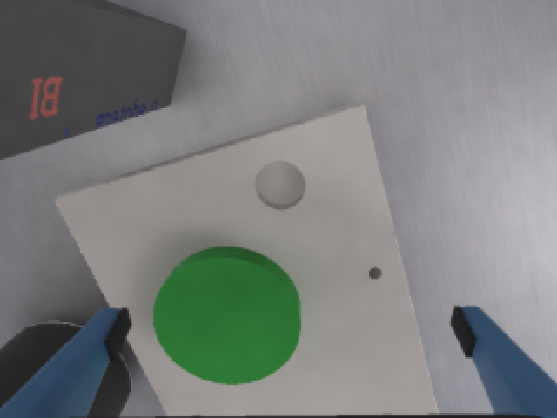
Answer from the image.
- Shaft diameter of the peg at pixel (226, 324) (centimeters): 5 centimetres
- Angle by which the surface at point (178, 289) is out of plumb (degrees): 90°
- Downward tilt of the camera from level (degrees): 71°
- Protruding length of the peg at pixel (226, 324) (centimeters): 1 centimetre
